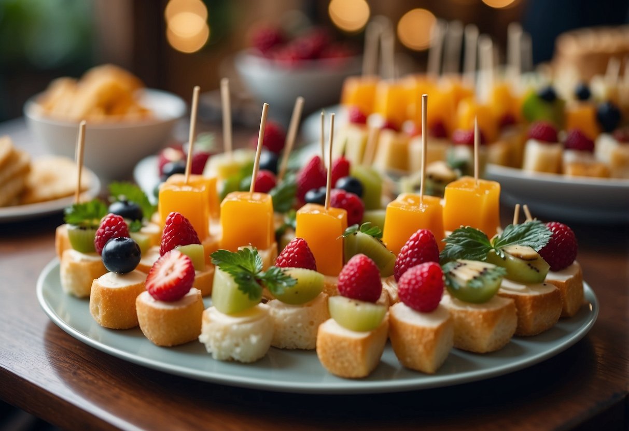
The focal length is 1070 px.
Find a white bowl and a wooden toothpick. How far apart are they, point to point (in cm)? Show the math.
White bowl: at (111, 135), depth ≈ 77.4 cm
Wooden toothpick: at (192, 132), depth ≈ 57.5 cm
Offset across the image ≈ 8.2 cm
Depth offset = 77.4 − 57.5 = 19.9 cm
Total distance = √(offset across the image² + depth offset²) = √(8.2² + 19.9²) = 21.5 cm
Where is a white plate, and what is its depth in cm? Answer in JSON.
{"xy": [301, 360], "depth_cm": 49.9}
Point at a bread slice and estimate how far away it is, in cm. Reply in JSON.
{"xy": [237, 333], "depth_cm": 48.9}
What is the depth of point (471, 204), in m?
0.566
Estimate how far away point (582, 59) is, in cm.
96.5
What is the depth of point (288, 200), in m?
0.628
